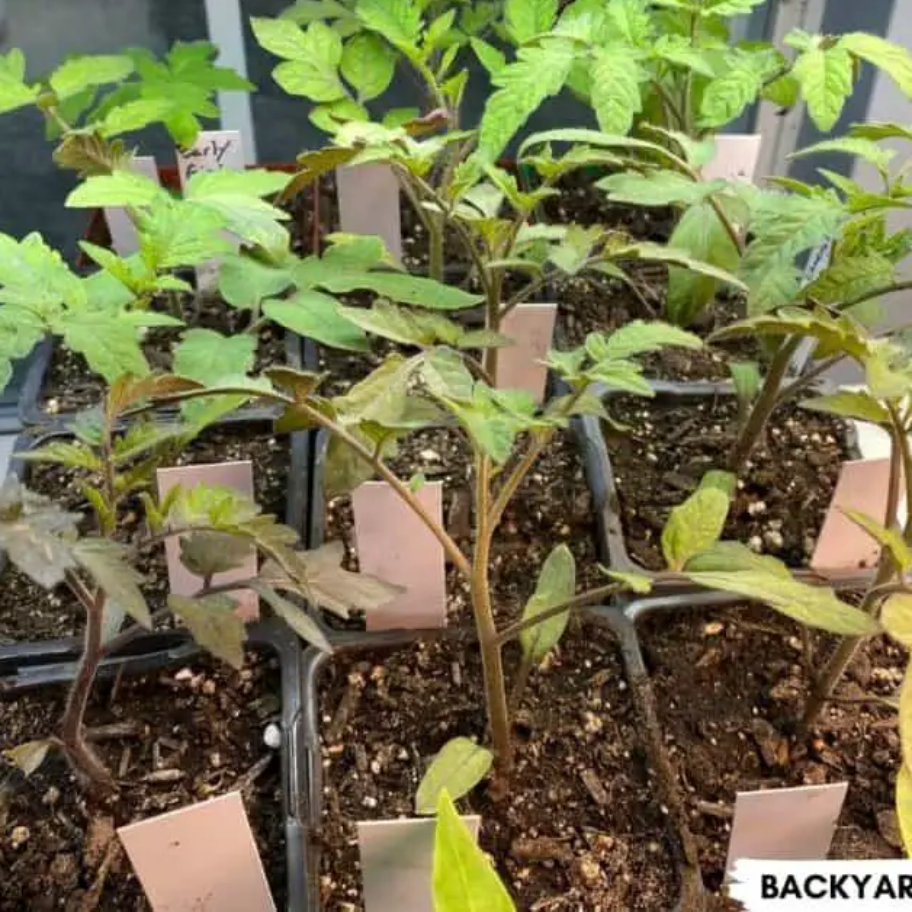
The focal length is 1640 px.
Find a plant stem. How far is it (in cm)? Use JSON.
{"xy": [490, 635], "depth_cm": 43.8}
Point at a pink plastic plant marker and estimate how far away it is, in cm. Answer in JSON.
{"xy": [220, 479], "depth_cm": 49.5}
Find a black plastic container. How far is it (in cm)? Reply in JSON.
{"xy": [145, 644], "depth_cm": 50.3}
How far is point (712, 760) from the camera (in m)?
0.49
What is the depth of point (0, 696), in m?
0.49
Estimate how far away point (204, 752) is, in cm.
48.4
